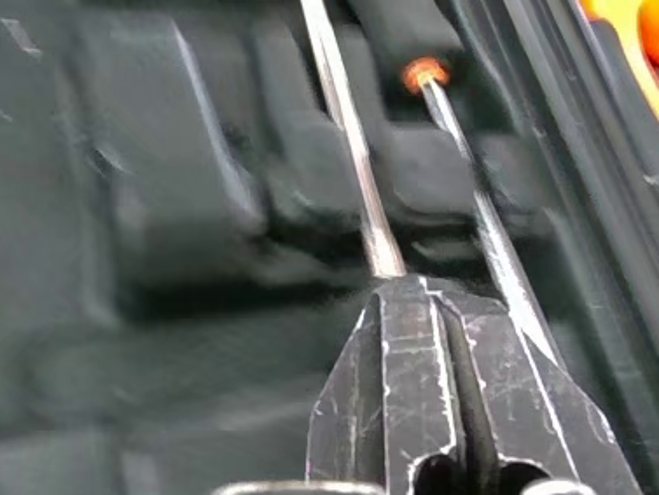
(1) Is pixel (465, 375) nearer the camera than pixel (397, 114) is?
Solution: yes
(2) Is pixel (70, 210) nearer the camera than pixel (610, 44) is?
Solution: yes
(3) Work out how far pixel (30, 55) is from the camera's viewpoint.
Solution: The depth of pixel (30, 55) is 13.0 centimeters.
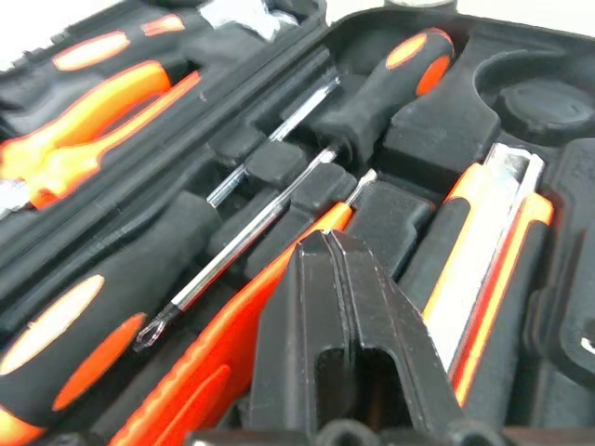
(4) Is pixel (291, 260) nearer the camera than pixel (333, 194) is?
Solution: yes
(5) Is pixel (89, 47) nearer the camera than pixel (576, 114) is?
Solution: no
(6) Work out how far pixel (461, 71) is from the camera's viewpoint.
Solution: The depth of pixel (461, 71) is 14.8 centimeters.
